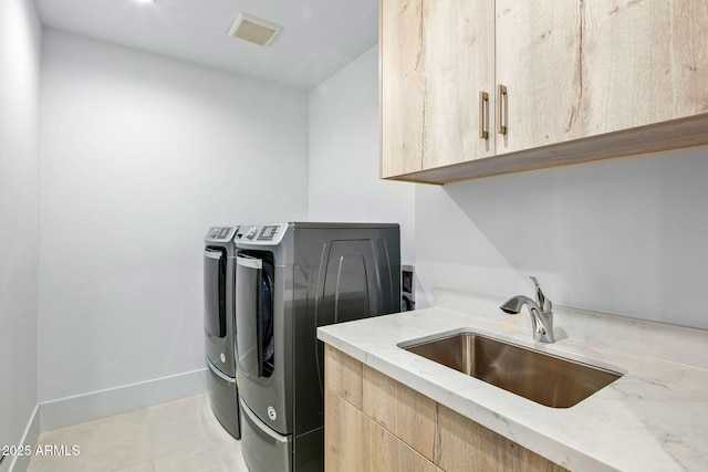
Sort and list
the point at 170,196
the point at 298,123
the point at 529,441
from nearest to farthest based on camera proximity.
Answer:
the point at 529,441
the point at 170,196
the point at 298,123

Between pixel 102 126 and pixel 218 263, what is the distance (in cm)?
128

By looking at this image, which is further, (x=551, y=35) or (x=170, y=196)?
(x=170, y=196)

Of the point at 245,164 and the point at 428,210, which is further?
the point at 245,164

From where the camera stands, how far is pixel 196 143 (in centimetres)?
275

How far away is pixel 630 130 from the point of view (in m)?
0.83

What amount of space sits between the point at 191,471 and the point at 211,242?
1.31m

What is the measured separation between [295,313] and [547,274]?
1042 mm

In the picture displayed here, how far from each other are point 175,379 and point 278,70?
2.53 metres

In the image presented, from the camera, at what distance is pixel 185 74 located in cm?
270

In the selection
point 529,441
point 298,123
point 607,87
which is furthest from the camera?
point 298,123

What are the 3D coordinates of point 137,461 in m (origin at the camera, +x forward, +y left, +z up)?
(1.93, 1.18, -1.23)

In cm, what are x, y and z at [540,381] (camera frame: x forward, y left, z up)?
(120, -64, -50)

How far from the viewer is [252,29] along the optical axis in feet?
7.30

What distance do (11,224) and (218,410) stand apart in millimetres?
1553

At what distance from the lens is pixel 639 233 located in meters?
1.13

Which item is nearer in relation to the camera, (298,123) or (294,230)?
(294,230)

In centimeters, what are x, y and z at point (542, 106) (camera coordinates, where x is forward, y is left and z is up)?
(97, -52, 36)

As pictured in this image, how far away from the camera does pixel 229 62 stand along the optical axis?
2707mm

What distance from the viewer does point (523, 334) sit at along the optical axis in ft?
4.37

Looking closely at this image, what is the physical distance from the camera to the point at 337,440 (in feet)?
4.13

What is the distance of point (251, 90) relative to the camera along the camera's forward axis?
299cm

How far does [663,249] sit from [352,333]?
3.40 feet
